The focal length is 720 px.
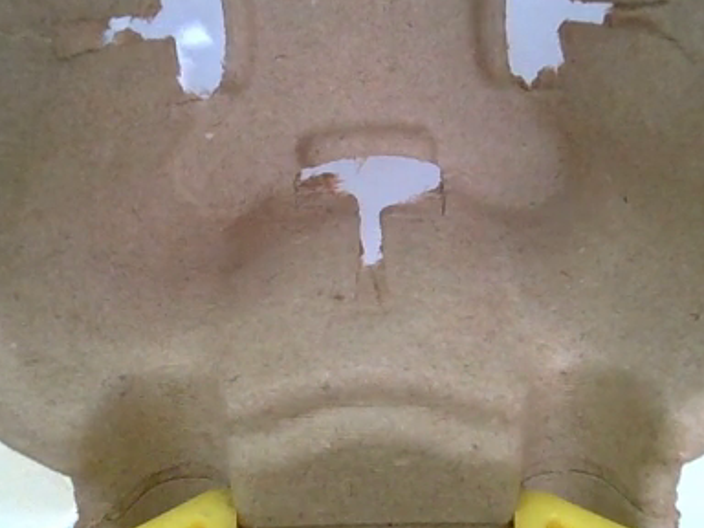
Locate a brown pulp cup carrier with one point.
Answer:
[367, 197]

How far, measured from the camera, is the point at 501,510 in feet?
0.267

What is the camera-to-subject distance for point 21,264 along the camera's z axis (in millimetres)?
81

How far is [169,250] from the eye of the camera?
0.097 metres

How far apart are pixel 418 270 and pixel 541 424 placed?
0.080ft

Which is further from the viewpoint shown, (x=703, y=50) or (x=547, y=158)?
(x=547, y=158)

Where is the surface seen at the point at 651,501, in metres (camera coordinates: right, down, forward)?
(0.037, 0.030, 0.088)

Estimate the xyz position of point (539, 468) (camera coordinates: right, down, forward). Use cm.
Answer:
(2.4, 2.6, 9.2)

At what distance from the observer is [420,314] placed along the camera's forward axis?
0.283 feet

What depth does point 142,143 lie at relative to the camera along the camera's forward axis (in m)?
0.096

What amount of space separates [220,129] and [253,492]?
0.161ft

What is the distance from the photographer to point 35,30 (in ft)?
0.251

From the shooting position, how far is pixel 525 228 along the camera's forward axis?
9.8 centimetres

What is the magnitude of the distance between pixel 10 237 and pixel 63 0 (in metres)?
0.027

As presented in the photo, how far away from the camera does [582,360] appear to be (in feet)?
0.276

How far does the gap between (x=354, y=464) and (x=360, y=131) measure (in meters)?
0.046
